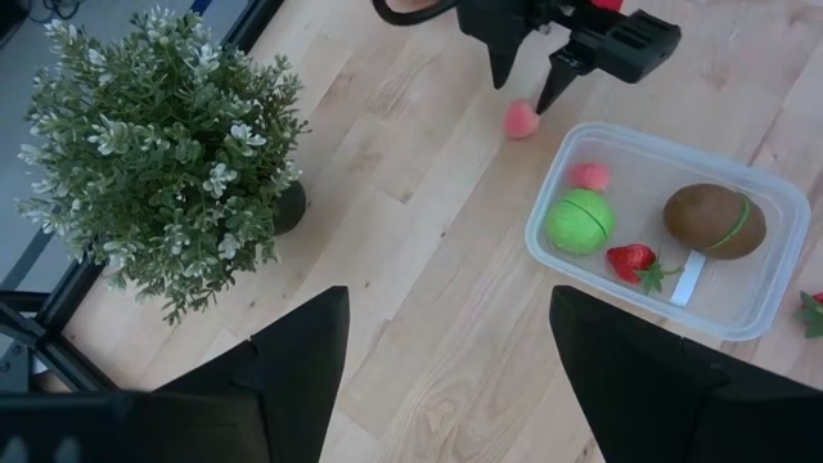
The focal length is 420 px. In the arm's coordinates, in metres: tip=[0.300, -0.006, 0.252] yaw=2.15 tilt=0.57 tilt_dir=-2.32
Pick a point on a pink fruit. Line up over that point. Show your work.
Pink fruit: at (521, 121)
Spot straight below the gripper: (474, 319)
Offset right in the image ≈ 0.049 m
Offset up in the image ≈ 0.176 m
Image right, in the arm's axes = (cos(yaw), sin(yaw)) = (cos(2.15), sin(2.15)) = (-0.547, 0.837)
Image up, in the arm's axes = (-sin(yaw), cos(yaw)) = (-0.837, -0.547)
Move = offset right × image right + offset up × image up = 0.049 × (-0.547, 0.837) + 0.176 × (-0.837, -0.547) = (-0.174, -0.055) m
Goal = tip + move = (0.300, -0.006) + (-0.174, -0.055) = (0.126, -0.061) m
Length of the move = √((-0.174)² + (-0.055)²) = 0.182 m
Lined up before the move (within 0.02 m)? 0.182 ≥ 0.02, so no
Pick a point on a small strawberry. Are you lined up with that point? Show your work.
Small strawberry: at (633, 259)
Spot straight below the gripper: (474, 319)
Offset right in the image ≈ 0.124 m
Offset up in the image ≈ 0.044 m
Image right, in the arm's axes = (cos(yaw), sin(yaw)) = (cos(2.15), sin(2.15)) = (-0.547, 0.837)
Image up, in the arm's axes = (-sin(yaw), cos(yaw)) = (-0.837, -0.547)
Move = offset right × image right + offset up × image up = 0.124 × (-0.547, 0.837) + 0.044 × (-0.837, -0.547) = (-0.105, 0.080) m
Goal = tip + move = (0.300, -0.006) + (-0.105, 0.080) = (0.195, 0.074) m
Length of the move = √((-0.105)² + 0.080²) = 0.132 m
Lined up (within 0.02 m)? 0.132 ≥ 0.02, so no
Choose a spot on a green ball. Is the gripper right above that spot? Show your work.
Green ball: at (581, 214)
Spot straight below the gripper: (474, 319)
Offset right in the image ≈ 0.087 m
Offset up in the image ≈ 0.078 m
Image right, in the arm's axes = (cos(yaw), sin(yaw)) = (cos(2.15), sin(2.15)) = (-0.547, 0.837)
Image up, in the arm's axes = (-sin(yaw), cos(yaw)) = (-0.837, -0.547)
Move = offset right × image right + offset up × image up = 0.087 × (-0.547, 0.837) + 0.078 × (-0.837, -0.547) = (-0.113, 0.030) m
Goal = tip + move = (0.300, -0.006) + (-0.113, 0.030) = (0.187, 0.024) m
Length of the move = √((-0.113)² + 0.030²) = 0.117 m
Lined up (within 0.02 m)? 0.117 ≥ 0.02, so no
